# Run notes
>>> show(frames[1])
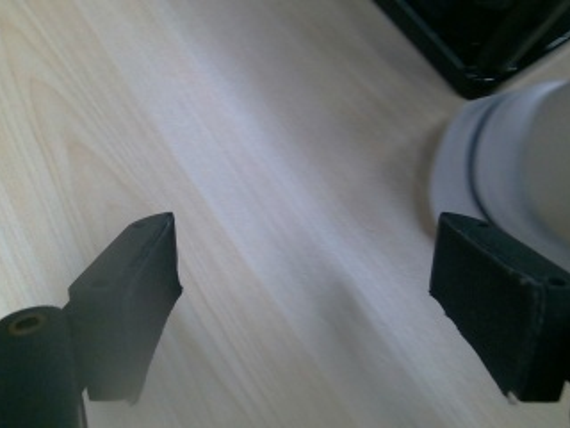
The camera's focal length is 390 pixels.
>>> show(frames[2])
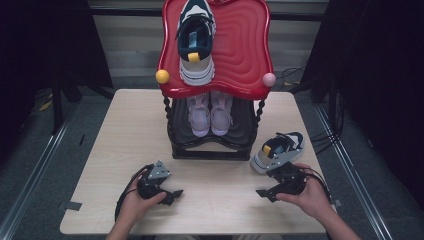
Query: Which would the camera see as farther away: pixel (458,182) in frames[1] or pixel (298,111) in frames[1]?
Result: Pixel (298,111) in frames[1].
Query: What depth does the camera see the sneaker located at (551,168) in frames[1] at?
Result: 12.0 cm.
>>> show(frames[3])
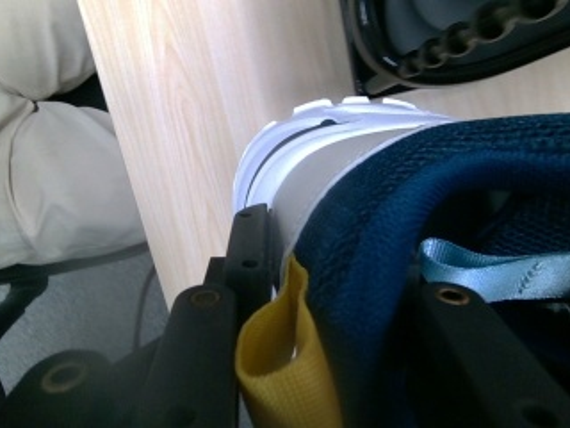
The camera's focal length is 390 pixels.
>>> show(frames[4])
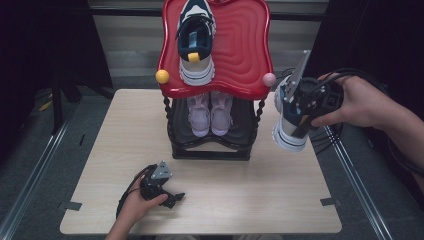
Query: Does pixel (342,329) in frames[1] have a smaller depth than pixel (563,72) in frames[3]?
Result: Yes.
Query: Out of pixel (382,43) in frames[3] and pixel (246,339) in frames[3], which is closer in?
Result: Pixel (246,339) in frames[3].
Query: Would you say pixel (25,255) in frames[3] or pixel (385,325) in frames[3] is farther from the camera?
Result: Pixel (25,255) in frames[3].
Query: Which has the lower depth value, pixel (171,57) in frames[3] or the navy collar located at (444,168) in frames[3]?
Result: The navy collar located at (444,168) in frames[3].
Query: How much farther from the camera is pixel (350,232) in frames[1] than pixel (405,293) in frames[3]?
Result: 8.6 cm.
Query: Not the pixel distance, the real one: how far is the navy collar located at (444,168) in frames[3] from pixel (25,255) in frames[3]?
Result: 54.6 cm.
